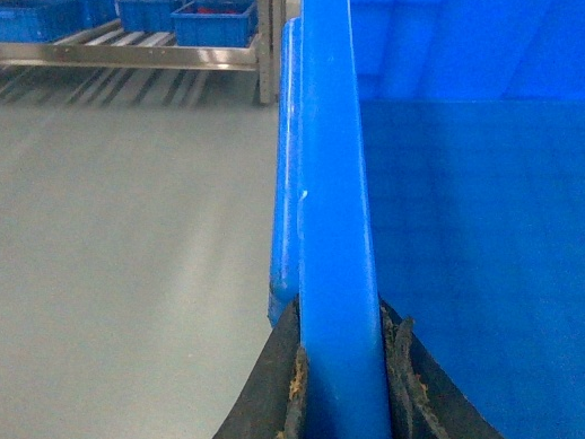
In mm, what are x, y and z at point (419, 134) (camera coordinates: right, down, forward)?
(85, -57, 303)

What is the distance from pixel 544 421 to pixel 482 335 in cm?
4.9

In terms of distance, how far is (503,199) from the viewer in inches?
11.02

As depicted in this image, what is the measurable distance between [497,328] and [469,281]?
2.8cm

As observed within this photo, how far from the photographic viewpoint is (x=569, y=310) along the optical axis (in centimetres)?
24.7

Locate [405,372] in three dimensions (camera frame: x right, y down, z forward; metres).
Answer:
(0.018, 0.024, 0.072)

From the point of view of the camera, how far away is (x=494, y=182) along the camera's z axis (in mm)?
285

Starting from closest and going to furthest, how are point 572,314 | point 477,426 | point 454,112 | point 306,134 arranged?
point 477,426, point 306,134, point 572,314, point 454,112

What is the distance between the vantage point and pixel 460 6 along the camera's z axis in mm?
256

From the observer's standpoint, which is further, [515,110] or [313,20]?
[515,110]

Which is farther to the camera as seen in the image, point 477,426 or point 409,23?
point 409,23

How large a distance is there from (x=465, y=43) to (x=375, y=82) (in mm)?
60

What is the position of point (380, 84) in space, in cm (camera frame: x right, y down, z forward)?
(5.8, -9.1, 30.2)

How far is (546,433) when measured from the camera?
217 mm

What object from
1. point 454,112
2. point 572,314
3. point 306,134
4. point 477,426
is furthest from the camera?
point 454,112

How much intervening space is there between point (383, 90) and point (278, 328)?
25.7cm

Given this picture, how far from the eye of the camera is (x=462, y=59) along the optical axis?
28.1 centimetres

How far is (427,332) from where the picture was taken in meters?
0.224

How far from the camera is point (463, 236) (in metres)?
0.266

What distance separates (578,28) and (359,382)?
29.0 centimetres

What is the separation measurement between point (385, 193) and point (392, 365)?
0.739 feet

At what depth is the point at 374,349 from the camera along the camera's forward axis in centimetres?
8.1

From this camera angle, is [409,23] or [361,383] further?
[409,23]
